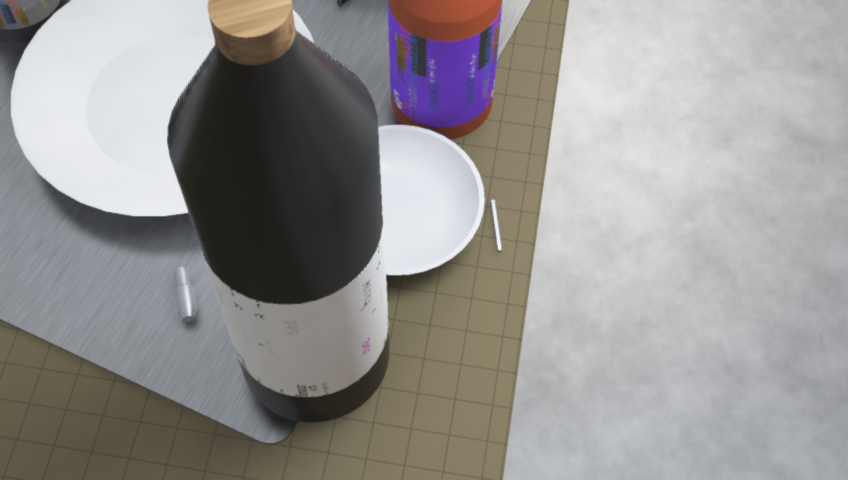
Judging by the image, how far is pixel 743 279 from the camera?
148.8cm

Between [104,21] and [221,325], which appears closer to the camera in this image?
[221,325]

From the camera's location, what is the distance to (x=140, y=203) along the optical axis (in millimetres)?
716

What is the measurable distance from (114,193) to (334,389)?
20.2cm

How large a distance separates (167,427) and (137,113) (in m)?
0.22

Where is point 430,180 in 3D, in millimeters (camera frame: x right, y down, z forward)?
(4, -38, 742)

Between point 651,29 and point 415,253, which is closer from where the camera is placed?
point 415,253

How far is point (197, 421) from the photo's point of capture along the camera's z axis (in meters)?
0.67

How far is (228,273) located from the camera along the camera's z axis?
52.1 centimetres

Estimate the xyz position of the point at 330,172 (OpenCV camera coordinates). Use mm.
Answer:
(-37, -27, 463)

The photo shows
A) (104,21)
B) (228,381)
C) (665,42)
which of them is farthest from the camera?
(665,42)

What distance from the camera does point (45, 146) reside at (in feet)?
2.42

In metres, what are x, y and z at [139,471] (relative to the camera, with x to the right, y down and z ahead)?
(-0.160, 0.130, 0.656)

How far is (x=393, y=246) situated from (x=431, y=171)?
0.06 m

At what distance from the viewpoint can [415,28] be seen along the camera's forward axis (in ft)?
2.20

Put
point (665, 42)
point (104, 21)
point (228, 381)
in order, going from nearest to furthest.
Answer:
1. point (228, 381)
2. point (104, 21)
3. point (665, 42)

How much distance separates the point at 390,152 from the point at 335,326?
207mm

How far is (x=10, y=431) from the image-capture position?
0.67 m

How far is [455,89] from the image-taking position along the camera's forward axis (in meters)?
0.71

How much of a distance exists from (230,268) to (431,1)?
22.1 cm

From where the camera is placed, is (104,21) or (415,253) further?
(104,21)

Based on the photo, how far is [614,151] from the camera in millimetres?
1581

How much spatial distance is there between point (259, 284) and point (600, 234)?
104.6 cm
